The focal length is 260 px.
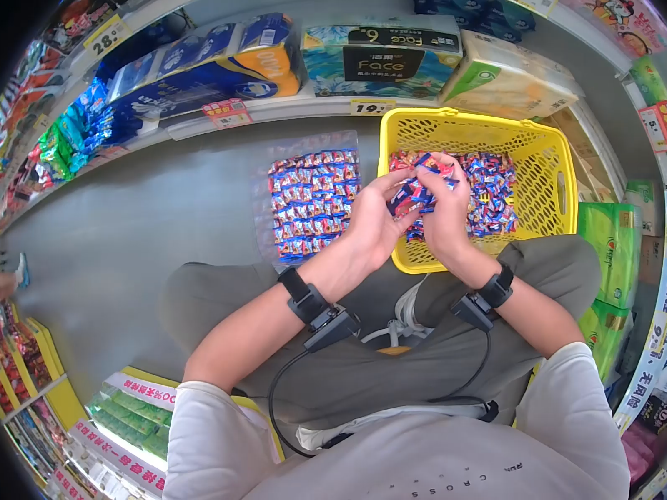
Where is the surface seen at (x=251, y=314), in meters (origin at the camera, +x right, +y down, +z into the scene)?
(-0.089, 0.068, 0.261)

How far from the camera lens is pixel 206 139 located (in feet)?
2.205

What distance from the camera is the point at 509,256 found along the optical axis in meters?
0.364

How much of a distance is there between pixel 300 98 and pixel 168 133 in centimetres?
39.1

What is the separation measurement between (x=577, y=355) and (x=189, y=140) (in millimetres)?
1036

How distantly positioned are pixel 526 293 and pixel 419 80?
423 mm

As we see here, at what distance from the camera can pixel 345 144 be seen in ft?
1.998

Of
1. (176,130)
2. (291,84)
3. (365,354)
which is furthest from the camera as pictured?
(176,130)

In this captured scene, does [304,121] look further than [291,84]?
Yes

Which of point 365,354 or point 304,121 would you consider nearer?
point 365,354

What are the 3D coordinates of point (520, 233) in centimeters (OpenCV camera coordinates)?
(52.3, -5.3, 58.0)

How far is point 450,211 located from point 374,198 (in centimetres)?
9.0

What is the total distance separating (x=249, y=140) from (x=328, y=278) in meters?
0.549

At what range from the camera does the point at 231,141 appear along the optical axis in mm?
657

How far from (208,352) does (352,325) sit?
0.171 meters

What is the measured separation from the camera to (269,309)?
0.866 ft

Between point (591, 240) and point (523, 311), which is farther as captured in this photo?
point (591, 240)

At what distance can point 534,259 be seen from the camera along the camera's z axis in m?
0.315

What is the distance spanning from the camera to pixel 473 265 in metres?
0.281

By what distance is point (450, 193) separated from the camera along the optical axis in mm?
274

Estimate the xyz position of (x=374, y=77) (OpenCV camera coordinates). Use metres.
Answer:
(0.072, -0.336, 0.412)

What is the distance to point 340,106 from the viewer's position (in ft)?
1.702

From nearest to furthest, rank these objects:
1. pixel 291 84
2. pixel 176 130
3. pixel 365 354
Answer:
pixel 365 354 < pixel 291 84 < pixel 176 130
